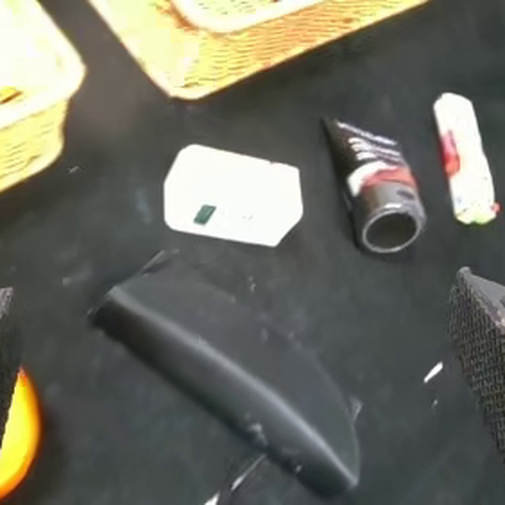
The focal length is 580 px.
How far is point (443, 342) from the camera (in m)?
0.430
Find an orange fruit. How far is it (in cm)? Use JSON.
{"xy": [22, 428], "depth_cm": 26.0}
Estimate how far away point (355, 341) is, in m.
0.401
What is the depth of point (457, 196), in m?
0.490
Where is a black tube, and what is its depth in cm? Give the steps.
Position in the image: (380, 187)
Edges: (344, 190), (411, 171)
Apparent span = √((411 − 344)² + (190 − 171)²) = 70 px
Real span ≈ 5.1 cm
Distance from the camera = focal length × real span ÷ apparent span = 580 × 5.1 ÷ 70 = 42.3 cm
